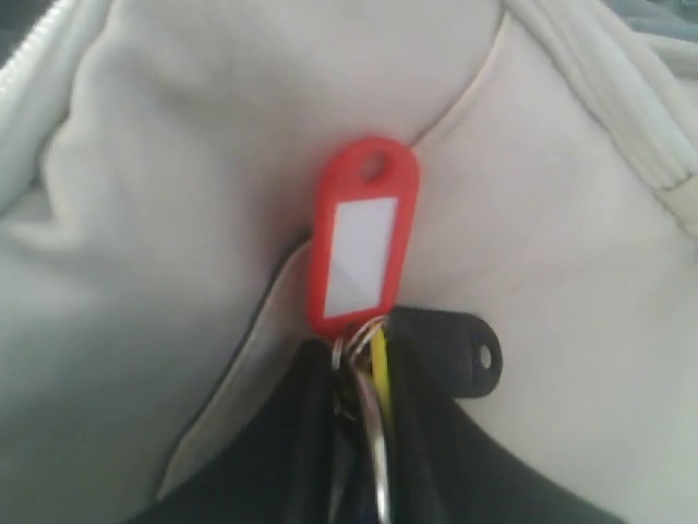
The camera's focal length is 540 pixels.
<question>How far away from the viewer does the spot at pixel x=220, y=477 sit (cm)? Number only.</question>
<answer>6.9</answer>
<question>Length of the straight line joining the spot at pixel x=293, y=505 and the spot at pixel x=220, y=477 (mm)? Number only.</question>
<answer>12</answer>
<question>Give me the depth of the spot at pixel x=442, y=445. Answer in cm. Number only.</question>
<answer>7.6</answer>
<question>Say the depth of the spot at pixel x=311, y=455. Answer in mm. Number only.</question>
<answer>77</answer>
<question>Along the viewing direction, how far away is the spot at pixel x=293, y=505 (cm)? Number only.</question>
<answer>6.2</answer>
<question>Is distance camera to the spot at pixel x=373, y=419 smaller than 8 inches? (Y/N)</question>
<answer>Y</answer>
